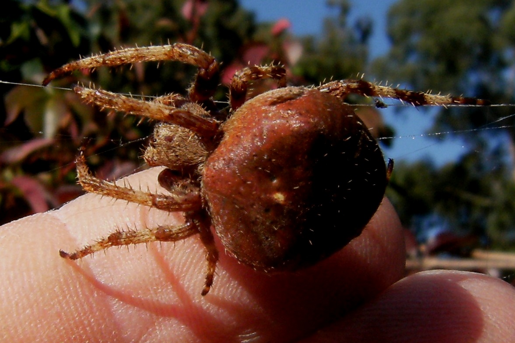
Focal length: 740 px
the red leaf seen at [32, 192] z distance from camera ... 0.660m.
